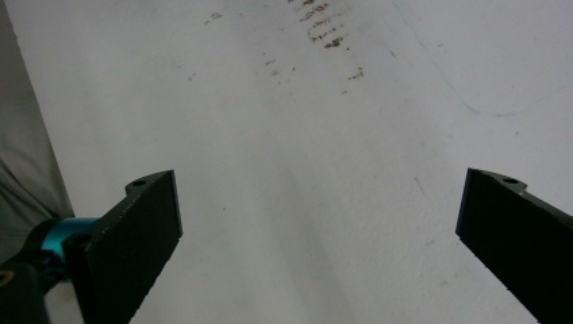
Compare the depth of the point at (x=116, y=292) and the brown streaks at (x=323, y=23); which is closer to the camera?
The point at (x=116, y=292)
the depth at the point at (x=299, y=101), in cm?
22.6 centimeters
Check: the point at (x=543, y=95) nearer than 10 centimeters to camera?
No
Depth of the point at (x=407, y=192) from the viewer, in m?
0.211 meters
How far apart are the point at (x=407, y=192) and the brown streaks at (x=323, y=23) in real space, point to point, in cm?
14.9 centimeters
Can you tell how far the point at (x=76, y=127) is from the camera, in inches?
9.0 inches
